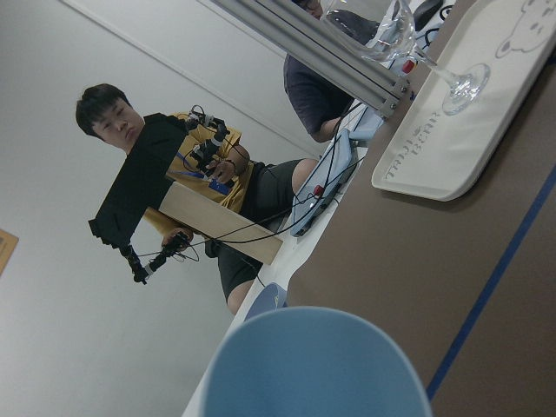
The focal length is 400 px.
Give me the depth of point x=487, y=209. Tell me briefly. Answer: Point x=487, y=209 appears at a camera distance of 13.9 in.
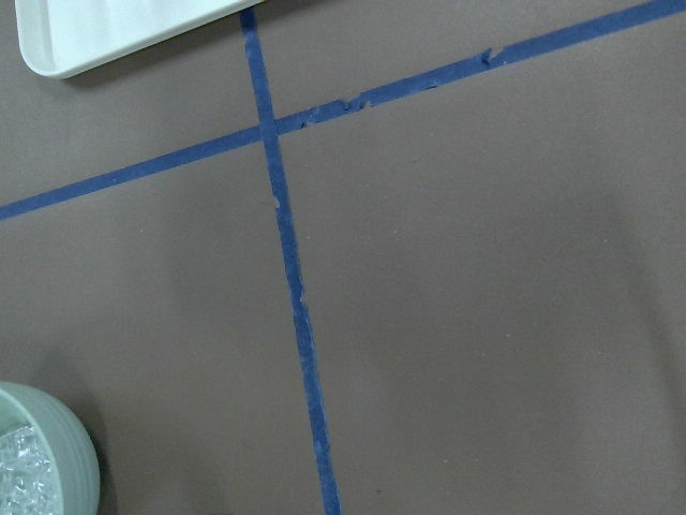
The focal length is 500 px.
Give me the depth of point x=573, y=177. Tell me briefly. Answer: Point x=573, y=177 appears at a camera distance of 9.8 in.
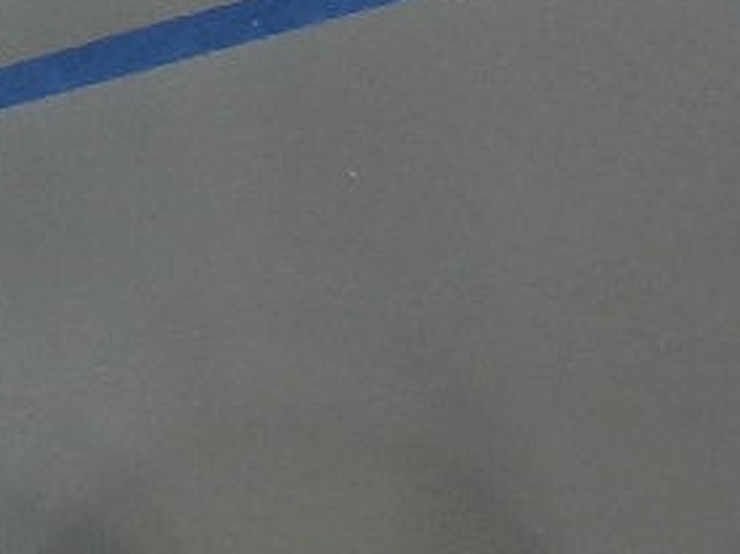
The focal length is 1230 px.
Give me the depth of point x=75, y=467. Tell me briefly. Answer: Point x=75, y=467 appears at a camera distance of 11.9 in.
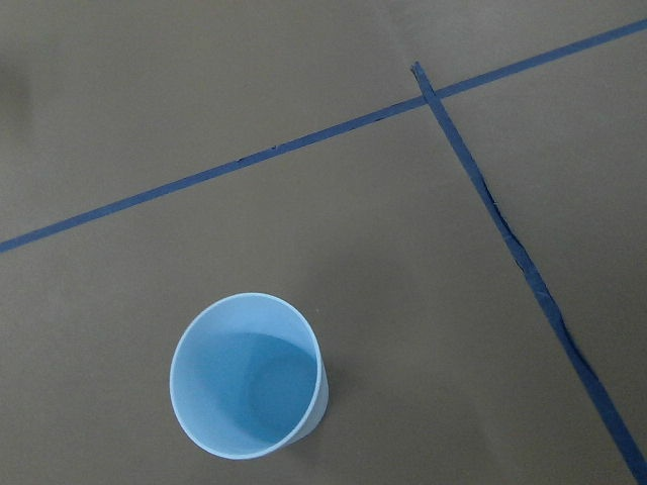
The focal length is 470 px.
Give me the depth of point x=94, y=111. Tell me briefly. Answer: Point x=94, y=111 appears at a camera distance of 17.3 in.
